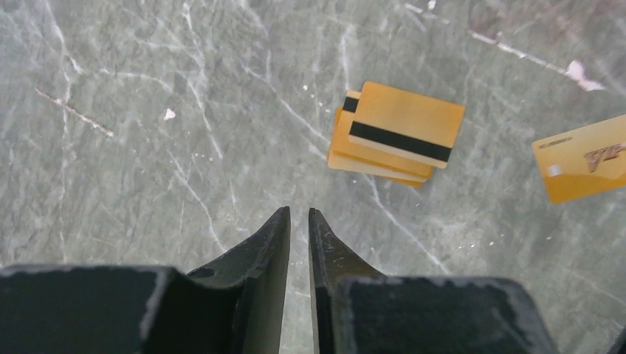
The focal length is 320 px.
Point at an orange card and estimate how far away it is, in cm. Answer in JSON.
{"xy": [579, 155], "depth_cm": 25.4}
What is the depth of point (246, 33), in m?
0.296
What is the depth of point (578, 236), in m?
0.256
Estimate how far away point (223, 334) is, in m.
0.054
